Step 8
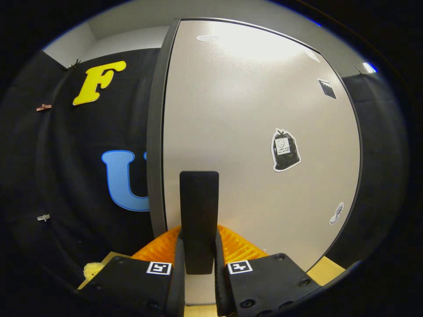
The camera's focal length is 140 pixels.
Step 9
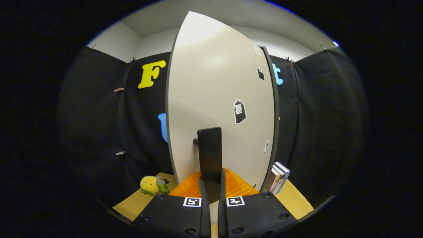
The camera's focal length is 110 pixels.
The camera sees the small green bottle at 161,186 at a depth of 49.4cm.
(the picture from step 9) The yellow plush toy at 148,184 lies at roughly 49.0cm from the camera.
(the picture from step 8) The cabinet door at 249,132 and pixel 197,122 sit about 5.4cm from each other.
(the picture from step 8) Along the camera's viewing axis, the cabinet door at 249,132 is 14.3cm out.
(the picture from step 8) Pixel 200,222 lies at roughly 9.8cm from the camera.
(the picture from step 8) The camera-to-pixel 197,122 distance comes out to 13.7cm.
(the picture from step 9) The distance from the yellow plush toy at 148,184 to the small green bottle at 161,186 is 10.4cm.
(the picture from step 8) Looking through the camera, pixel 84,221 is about 41.1cm away.
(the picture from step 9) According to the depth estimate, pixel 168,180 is 69.6cm from the camera.
